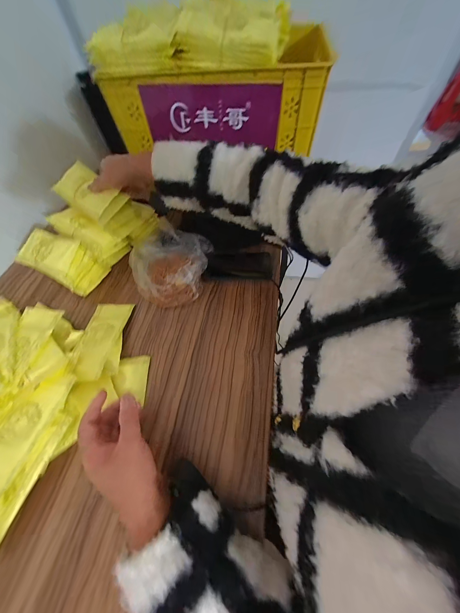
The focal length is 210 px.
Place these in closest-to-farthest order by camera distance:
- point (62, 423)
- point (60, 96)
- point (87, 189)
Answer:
1. point (62, 423)
2. point (87, 189)
3. point (60, 96)

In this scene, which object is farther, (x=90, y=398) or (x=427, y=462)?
(x=90, y=398)

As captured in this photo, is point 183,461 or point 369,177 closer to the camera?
point 369,177

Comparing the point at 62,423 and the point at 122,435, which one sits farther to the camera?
the point at 62,423

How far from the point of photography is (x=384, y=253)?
0.169 m

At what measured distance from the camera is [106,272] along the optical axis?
0.522m

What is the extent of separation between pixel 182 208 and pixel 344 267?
314mm

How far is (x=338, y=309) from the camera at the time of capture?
0.700 ft

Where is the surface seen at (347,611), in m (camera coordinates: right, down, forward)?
(0.069, 0.178, 0.125)

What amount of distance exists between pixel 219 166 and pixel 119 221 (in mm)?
294

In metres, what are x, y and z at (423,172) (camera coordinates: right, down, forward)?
(0.140, -0.097, 0.155)

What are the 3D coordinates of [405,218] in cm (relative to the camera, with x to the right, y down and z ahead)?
(12.8, -6.4, 15.6)

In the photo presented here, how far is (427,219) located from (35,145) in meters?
1.150

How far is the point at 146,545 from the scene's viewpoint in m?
0.197

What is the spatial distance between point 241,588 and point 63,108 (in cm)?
116.6

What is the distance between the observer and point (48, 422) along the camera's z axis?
1.061ft

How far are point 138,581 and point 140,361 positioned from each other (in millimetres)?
264

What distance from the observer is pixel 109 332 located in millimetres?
424

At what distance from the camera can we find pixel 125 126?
0.480 metres

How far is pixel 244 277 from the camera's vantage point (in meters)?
0.546

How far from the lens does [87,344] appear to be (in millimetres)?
401

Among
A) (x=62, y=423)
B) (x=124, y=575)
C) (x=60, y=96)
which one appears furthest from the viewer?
(x=60, y=96)

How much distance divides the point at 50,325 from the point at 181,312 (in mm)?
245
